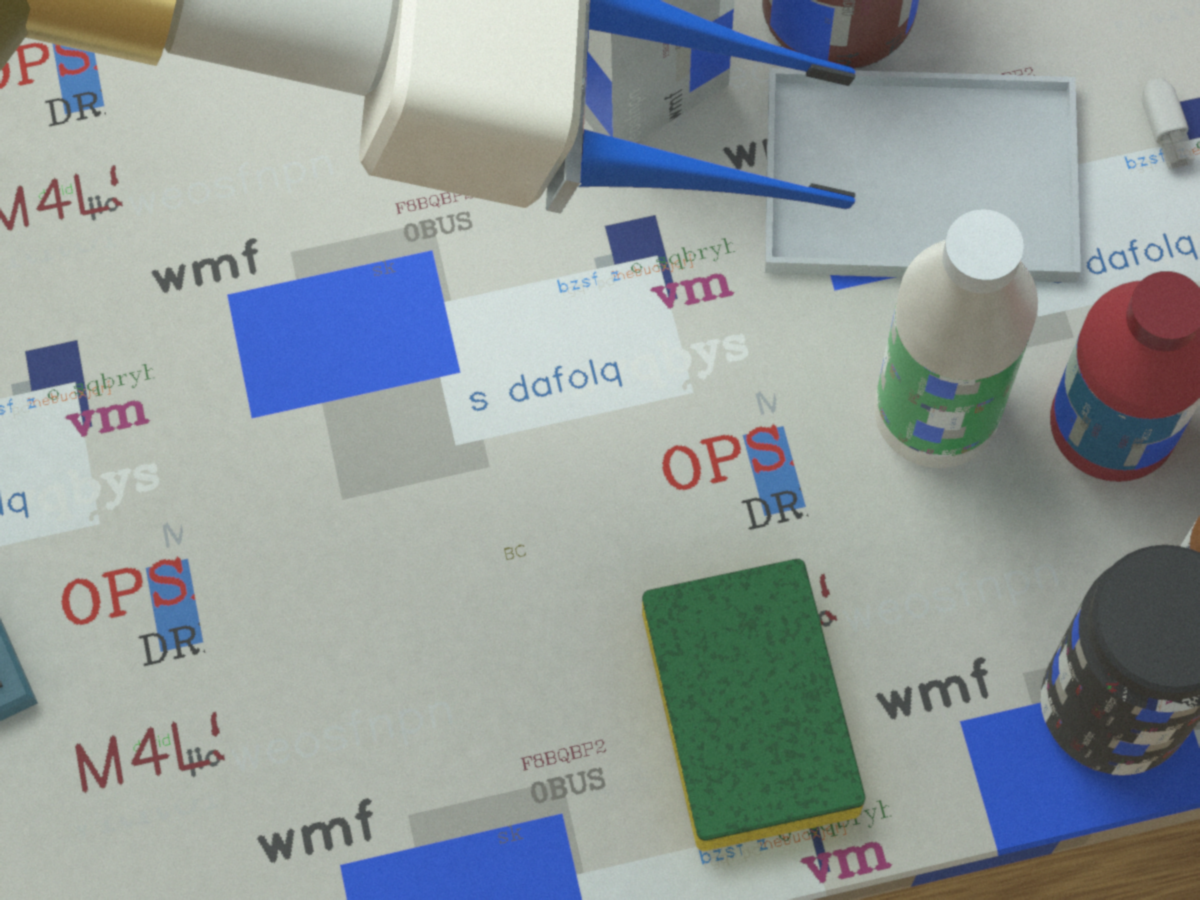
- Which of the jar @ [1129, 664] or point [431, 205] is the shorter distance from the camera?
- The jar @ [1129, 664].
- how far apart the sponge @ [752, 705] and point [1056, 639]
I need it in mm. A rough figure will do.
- 141mm.
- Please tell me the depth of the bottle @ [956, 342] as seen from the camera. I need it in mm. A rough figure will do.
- 1033mm.
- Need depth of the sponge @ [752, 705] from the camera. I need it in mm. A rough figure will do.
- 1086mm.
